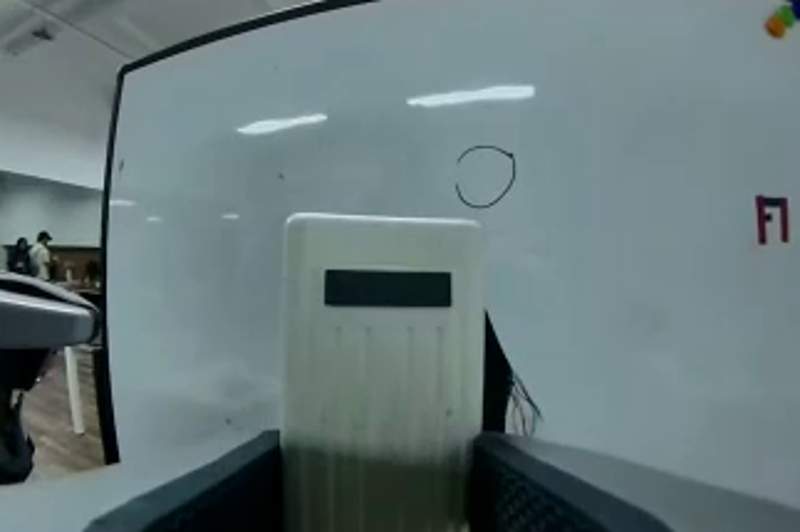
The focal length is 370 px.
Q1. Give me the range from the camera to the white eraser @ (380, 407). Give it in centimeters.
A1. Approximately 9.1 centimeters

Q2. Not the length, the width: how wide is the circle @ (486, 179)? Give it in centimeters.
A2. Approximately 7.6 centimeters

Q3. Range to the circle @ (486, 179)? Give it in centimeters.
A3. Approximately 44.2 centimeters

